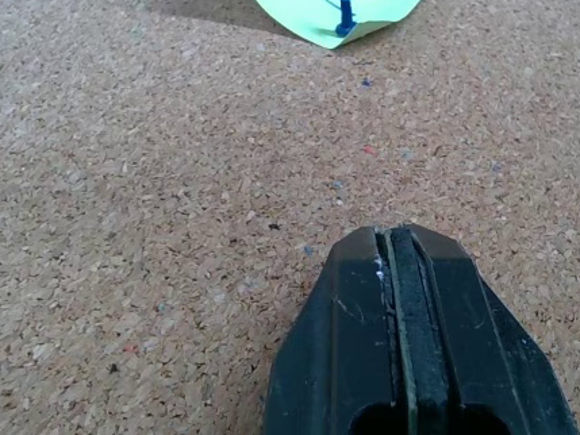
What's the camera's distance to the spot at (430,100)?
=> Estimated at 5.8 in.
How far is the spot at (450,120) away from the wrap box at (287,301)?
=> I'd need a view that shows the wrap box, and this one doesn't.
